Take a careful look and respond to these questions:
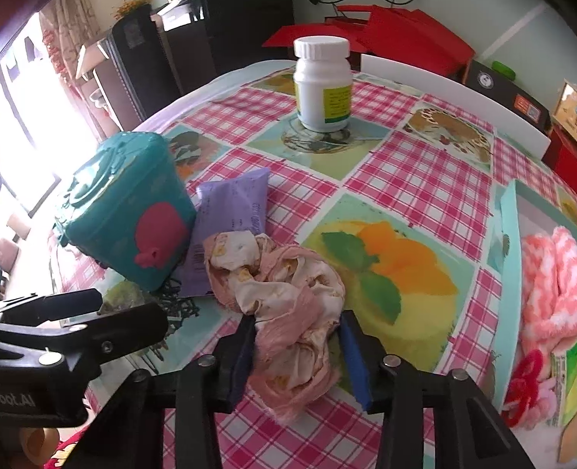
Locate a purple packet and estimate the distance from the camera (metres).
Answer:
[231, 217], 0.158 metres

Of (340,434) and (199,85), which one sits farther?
(199,85)

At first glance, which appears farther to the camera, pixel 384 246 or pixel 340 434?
pixel 384 246

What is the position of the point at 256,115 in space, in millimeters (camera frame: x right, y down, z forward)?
(-40, -148, 266)

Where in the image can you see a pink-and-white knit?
[553,279]

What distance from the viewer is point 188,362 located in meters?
0.118

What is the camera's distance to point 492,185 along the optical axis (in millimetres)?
171

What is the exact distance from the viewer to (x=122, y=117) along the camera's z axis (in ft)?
2.015

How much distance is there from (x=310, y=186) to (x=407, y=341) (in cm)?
13.2

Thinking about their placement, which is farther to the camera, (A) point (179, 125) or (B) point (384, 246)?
(A) point (179, 125)

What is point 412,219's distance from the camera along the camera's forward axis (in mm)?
156

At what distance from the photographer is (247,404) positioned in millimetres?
101

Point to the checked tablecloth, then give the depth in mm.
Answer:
(418, 183), 177 mm

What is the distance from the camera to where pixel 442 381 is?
60 millimetres

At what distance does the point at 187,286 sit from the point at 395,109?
12.22 inches

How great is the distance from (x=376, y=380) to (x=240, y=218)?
127mm

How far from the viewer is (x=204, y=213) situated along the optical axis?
0.161 meters

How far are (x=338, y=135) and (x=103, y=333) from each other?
0.250m

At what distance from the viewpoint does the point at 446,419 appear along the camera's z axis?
0.144ft

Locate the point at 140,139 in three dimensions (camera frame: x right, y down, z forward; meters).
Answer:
(-0.086, -0.057, 0.110)

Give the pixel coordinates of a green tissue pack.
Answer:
[572,379]

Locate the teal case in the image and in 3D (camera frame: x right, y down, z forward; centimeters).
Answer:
[127, 213], at (-8.4, -1.2, 10.3)

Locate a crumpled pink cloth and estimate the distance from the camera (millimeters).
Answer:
(285,302), 104 millimeters
